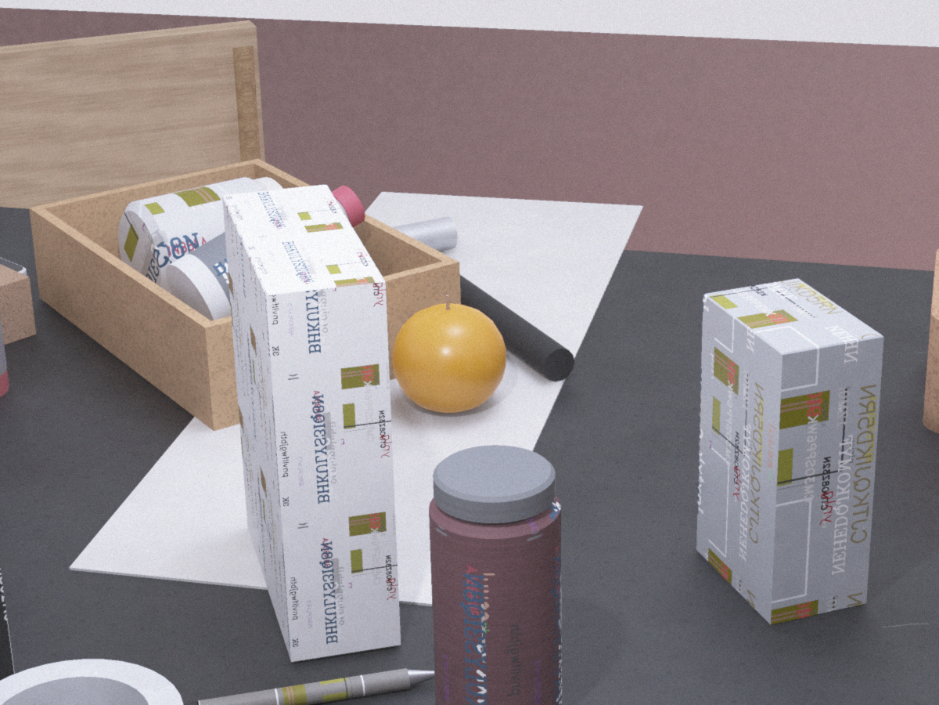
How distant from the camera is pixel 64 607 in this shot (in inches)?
43.87

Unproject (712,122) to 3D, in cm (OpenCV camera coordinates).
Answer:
(62.6, -59.2, 506.6)

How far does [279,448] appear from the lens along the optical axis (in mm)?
1002

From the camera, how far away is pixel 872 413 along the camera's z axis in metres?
1.05

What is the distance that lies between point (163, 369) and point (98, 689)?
43.4 centimetres

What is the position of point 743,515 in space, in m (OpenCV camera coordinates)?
(0.152, 0.090, 1.089)

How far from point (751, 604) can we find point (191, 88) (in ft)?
5.58

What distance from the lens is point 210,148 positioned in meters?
2.68

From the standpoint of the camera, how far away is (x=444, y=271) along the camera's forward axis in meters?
1.38

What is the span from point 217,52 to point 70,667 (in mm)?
1758

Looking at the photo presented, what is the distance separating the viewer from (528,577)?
0.94m

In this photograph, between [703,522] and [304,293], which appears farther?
[703,522]

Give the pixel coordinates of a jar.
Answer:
(496, 578)

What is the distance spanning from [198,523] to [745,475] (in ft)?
1.12

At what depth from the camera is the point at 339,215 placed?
3.515 ft

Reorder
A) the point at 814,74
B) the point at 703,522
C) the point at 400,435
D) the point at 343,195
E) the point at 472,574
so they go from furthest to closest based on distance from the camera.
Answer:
the point at 814,74
the point at 343,195
the point at 400,435
the point at 703,522
the point at 472,574

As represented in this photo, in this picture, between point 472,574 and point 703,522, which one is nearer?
point 472,574

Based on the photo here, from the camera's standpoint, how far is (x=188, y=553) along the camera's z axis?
3.823 feet
